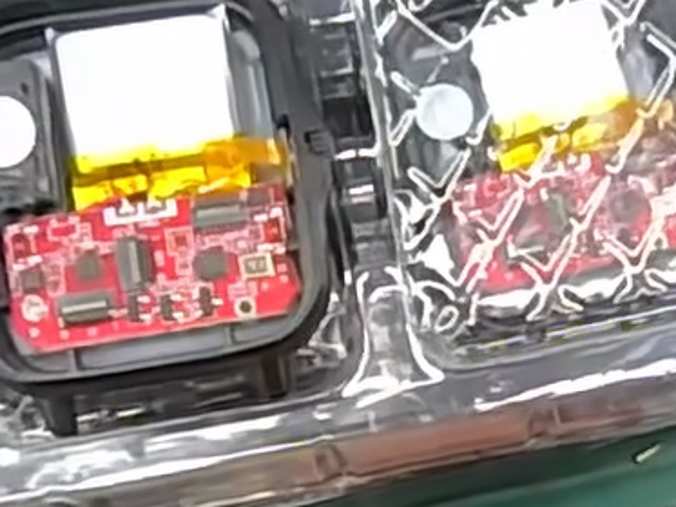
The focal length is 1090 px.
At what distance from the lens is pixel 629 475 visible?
0.217 metres

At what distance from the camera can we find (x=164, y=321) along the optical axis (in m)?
0.119

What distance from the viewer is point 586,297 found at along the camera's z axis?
0.410 feet

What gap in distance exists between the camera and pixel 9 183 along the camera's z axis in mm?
122

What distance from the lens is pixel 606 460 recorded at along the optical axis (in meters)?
0.218

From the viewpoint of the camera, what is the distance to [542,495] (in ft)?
0.714

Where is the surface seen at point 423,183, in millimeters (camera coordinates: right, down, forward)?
(10, -8, 129)

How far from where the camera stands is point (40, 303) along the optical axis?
12.0 centimetres

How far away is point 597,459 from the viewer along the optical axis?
21.8cm

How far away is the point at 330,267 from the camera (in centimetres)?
11.9

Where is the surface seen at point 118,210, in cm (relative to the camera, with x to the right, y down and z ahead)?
(-2.3, -0.4, 12.3)

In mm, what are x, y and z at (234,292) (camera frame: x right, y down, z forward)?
(-11, 4, 119)
